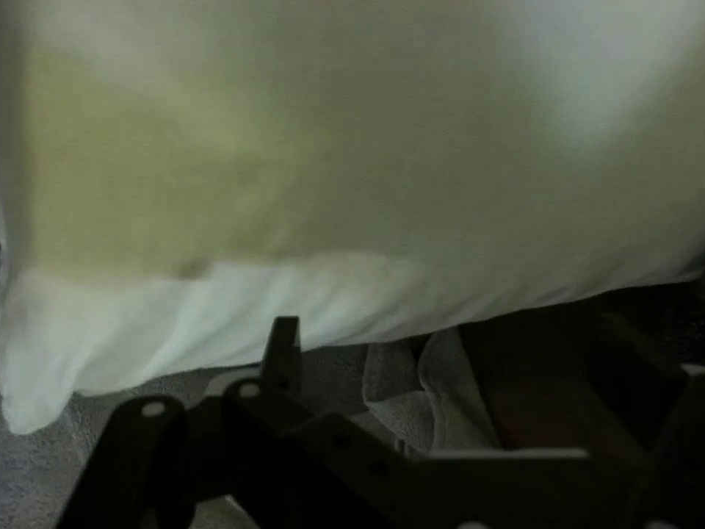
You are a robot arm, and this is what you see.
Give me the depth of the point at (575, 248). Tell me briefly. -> The point at (575, 248) lies at roughly 242mm from the camera.
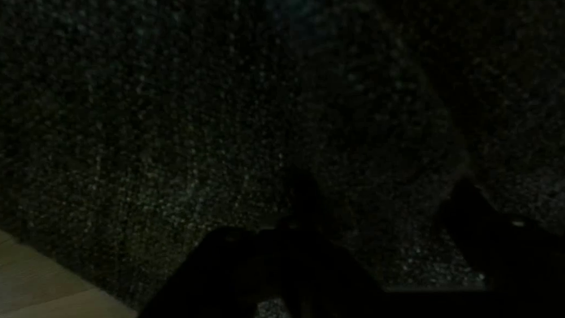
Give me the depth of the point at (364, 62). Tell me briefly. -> The point at (364, 62) lies at roughly 108mm from the camera.
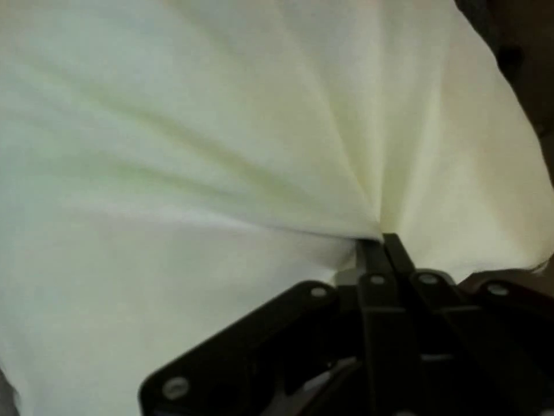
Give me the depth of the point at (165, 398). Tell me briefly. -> The point at (165, 398) lies at roughly 84mm from the camera.
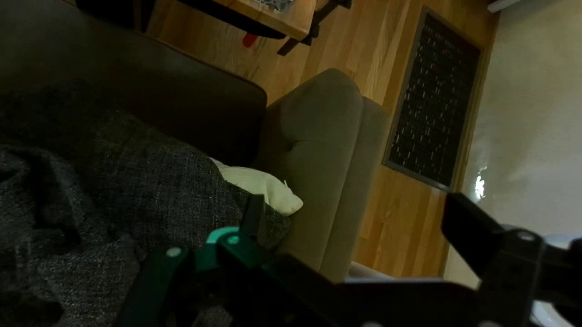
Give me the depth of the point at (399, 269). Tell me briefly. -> The point at (399, 269) lies at roughly 1531mm from the camera.
